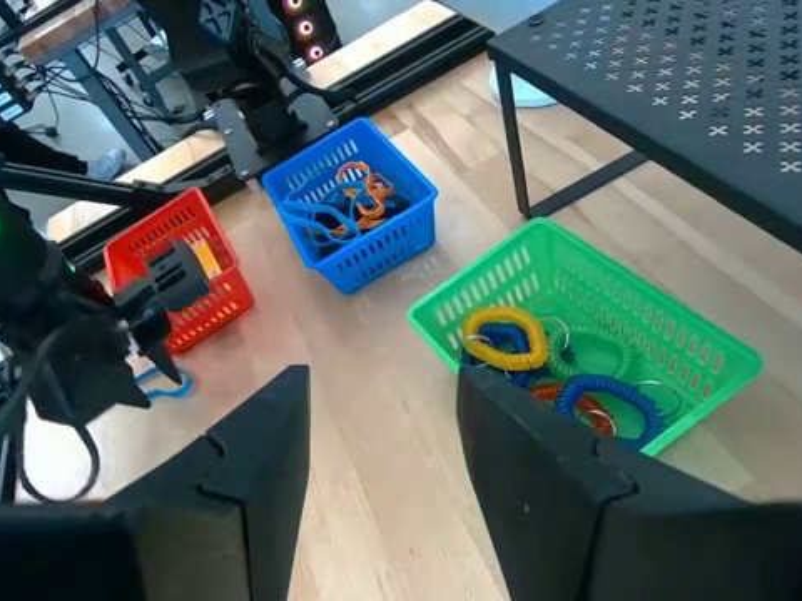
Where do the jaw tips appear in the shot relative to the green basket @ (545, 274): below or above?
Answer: Below
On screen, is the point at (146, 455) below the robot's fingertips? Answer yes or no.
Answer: Yes
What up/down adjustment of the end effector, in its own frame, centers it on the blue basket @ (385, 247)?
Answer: Down: 5.7 cm
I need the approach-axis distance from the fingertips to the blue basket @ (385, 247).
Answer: 31.5 cm
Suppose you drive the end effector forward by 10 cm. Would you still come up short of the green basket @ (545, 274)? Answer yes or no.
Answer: Yes
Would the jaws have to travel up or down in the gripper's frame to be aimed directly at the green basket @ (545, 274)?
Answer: Down
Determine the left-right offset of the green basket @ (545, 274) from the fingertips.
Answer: Right: 12.9 cm
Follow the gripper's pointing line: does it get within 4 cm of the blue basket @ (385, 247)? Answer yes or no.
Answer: No
